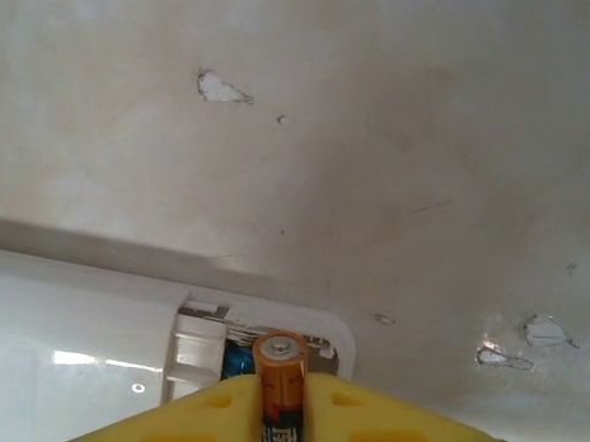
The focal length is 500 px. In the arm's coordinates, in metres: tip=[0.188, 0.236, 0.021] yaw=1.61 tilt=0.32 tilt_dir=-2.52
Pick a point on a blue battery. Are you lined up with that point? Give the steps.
Blue battery: pixel (238, 360)
Where the gripper would land: (283, 398)
Offset right in the image ≈ -0.009 m
Offset up in the image ≈ 0.006 m
Image right, in the arm's axes = (cos(yaw), sin(yaw)) = (cos(1.61), sin(1.61)) = (-0.039, 0.999)
Image up, in the arm's axes = (-sin(yaw), cos(yaw)) = (-0.999, -0.039)
Move = offset right × image right + offset up × image up = -0.009 × (-0.039, 0.999) + 0.006 × (-0.999, -0.039) = (-0.006, -0.009) m
Target = tip + move = (0.188, 0.236) + (-0.006, -0.009) = (0.182, 0.227) m
Distance to move = √((-0.006)² + (-0.009)²) = 0.011 m
Lined up (within 0.02 m)? 0.011 < 0.02, so yes
